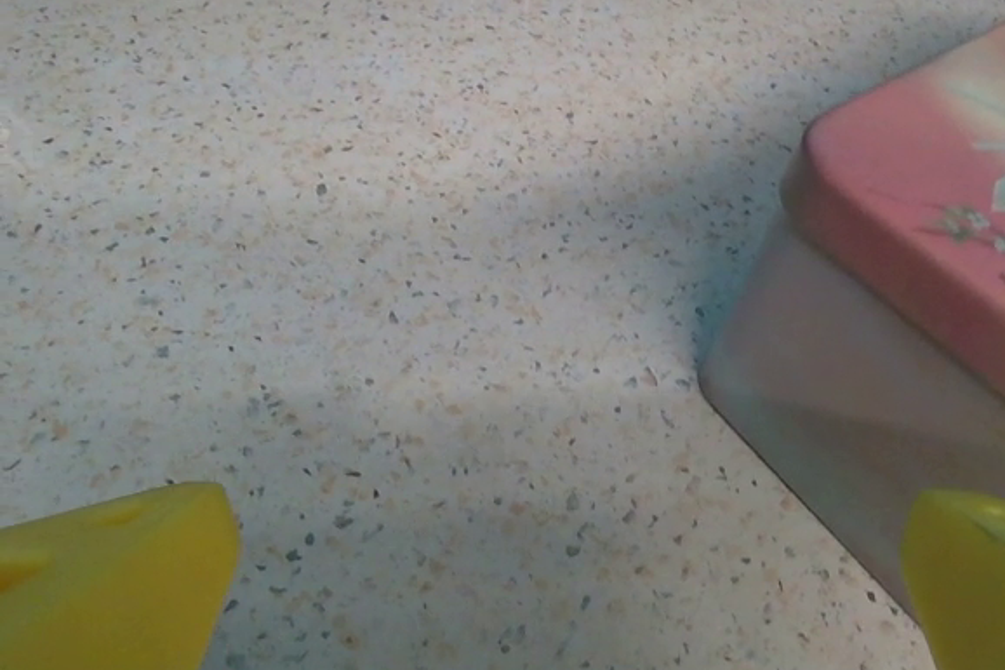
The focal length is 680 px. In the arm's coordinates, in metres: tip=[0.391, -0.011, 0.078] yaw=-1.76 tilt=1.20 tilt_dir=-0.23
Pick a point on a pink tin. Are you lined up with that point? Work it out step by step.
Pink tin: pixel (974, 223)
Where the gripper would land if lowered straight down: (529, 642)
Offset right in the picture ~ 0.067 m
Offset up in the picture ~ 0.047 m
Picture right, in the arm's axes = (cos(yaw), sin(yaw)) = (cos(-1.76), sin(-1.76)) = (-0.188, -0.982)
Picture up, in the arm's axes = (-sin(yaw), cos(yaw)) = (0.982, -0.188)
Move = offset right * picture right + offset up * picture up = 0.067 * (-0.188, -0.982) + 0.047 * (0.982, -0.188) = (0.034, -0.075) m
New position = tip + move = (0.391, -0.011) + (0.034, -0.075) = (0.425, -0.086) m
Length of the move = sqrt(0.034**2 + (-0.075)**2) = 0.082 m
Lined up (within 0.02 m)? 0.082 >= 0.02, so no
